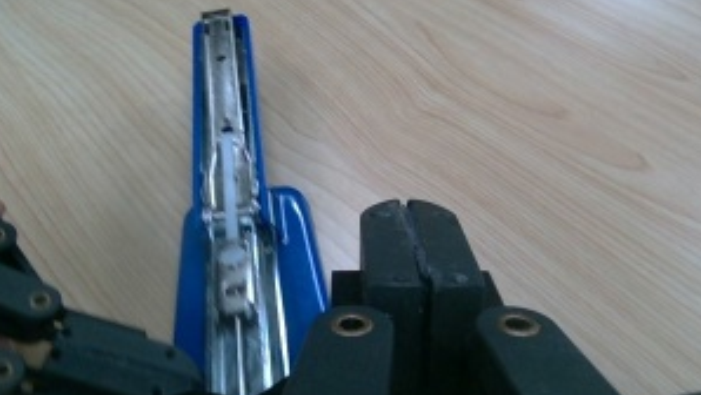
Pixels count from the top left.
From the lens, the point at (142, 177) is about 0.229 metres away.
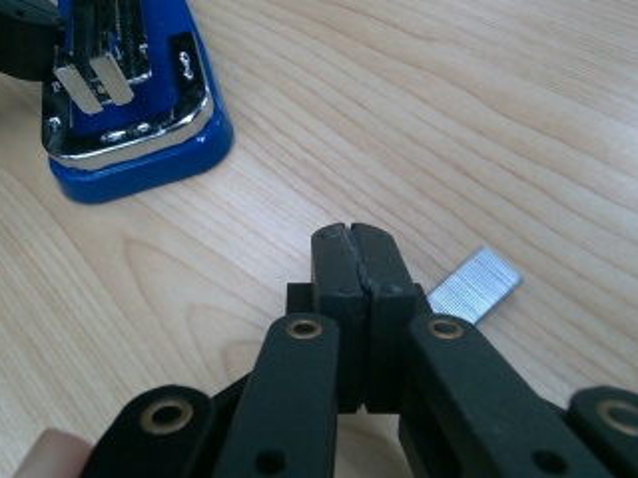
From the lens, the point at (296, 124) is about 0.147 metres away.
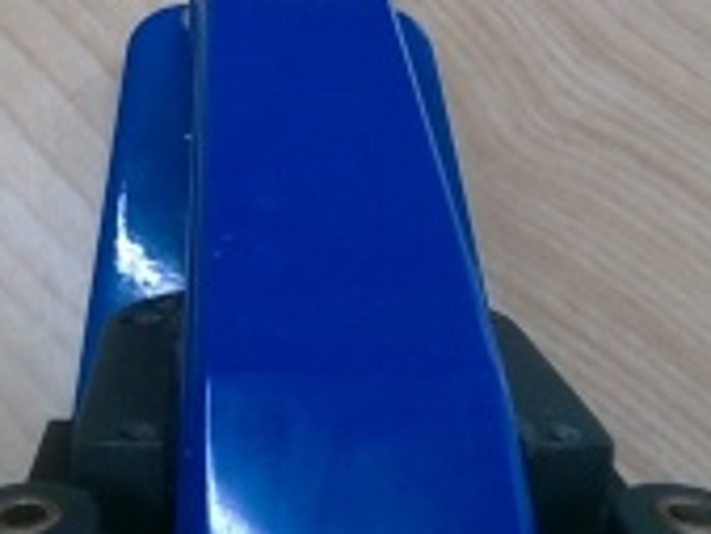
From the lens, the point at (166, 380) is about 0.083 metres away.
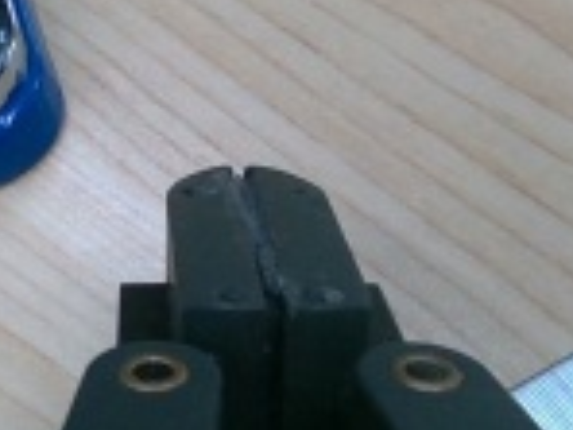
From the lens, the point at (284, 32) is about 0.153 metres away.
